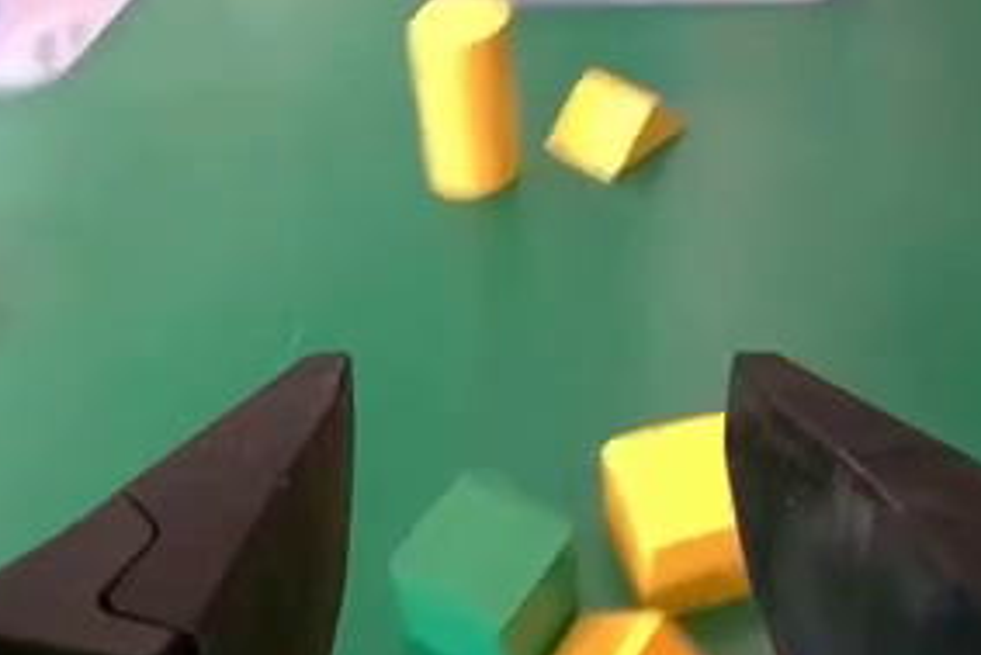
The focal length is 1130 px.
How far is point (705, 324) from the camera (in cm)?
32.6
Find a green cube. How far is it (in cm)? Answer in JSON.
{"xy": [487, 573], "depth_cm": 23.6}
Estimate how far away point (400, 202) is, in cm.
38.4
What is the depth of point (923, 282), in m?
0.329
